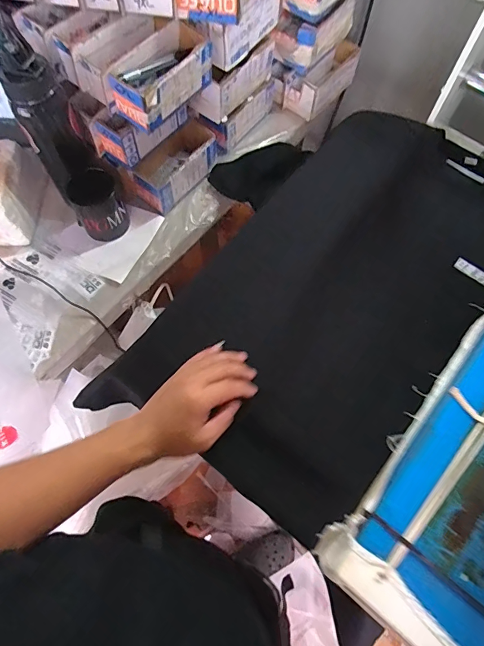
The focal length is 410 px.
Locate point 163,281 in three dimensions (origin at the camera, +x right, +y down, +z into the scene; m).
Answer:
(-0.152, -0.080, 0.804)

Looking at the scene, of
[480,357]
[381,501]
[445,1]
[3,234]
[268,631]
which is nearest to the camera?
[381,501]

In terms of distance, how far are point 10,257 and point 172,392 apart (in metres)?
0.465

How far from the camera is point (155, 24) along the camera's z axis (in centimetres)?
64.6

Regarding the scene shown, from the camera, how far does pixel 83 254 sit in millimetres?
731

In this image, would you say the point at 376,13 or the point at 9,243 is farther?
the point at 376,13

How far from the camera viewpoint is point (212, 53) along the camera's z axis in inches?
24.90

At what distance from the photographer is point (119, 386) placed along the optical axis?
0.576 metres

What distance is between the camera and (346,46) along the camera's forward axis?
2.735 ft

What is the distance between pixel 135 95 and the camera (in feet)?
1.878

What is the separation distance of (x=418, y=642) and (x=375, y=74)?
971 millimetres

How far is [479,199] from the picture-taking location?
2.063 feet

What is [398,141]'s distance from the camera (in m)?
0.657

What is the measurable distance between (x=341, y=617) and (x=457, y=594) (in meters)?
0.195

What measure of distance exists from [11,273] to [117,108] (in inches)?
12.85

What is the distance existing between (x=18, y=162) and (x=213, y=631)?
73.5cm

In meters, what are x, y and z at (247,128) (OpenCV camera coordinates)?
(0.012, -0.388, 0.827)

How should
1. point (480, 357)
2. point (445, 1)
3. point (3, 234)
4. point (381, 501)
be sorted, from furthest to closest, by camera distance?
point (445, 1) → point (3, 234) → point (480, 357) → point (381, 501)

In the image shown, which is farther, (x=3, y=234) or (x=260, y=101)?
(x=260, y=101)

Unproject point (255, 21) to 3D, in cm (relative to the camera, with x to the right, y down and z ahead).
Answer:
(2.2, -48.9, 67.3)

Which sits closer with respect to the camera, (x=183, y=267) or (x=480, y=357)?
(x=480, y=357)

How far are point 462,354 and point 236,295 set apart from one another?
0.983 feet

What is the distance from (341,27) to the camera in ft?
2.577
